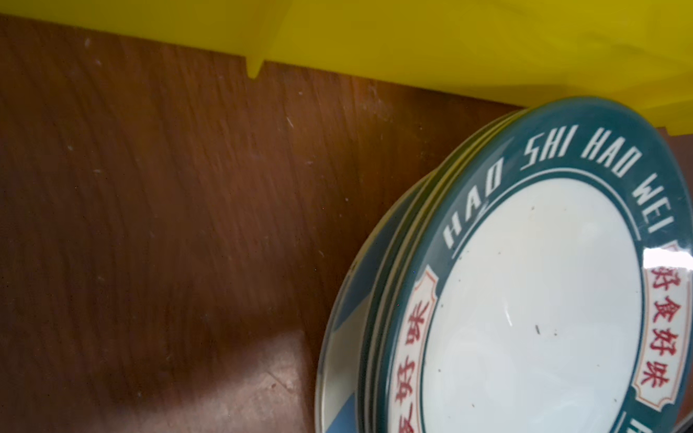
The photo places the point at <198, 83> at a depth of 12.6 centimeters.
The distance from the point at <58, 54> to the point at <138, 306> is 6.9 centimeters.
A straight line from the point at <263, 212> to the point at <198, 83> would be 4.3 centimeters long.
The camera is separated from the point at <287, 375> by 13.6 centimeters.
By my estimate, the point at <58, 54> is 11.3 centimeters from the camera.
